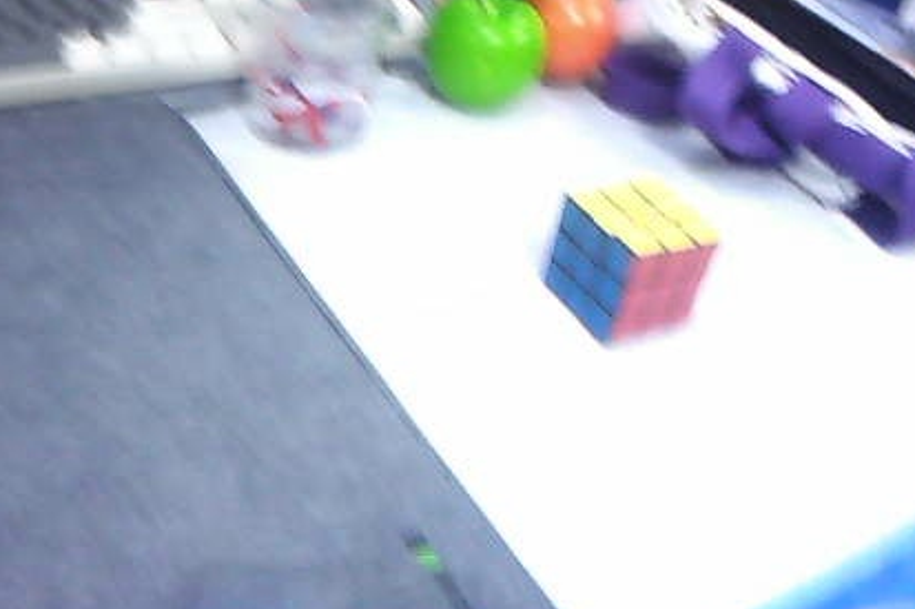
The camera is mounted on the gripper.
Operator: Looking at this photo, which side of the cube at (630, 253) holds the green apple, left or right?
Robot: Left
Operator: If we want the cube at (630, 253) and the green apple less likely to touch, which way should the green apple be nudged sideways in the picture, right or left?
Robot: Left
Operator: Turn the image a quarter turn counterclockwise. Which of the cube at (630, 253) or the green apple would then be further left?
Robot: The green apple
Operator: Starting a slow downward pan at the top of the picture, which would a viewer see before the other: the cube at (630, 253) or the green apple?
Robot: The green apple
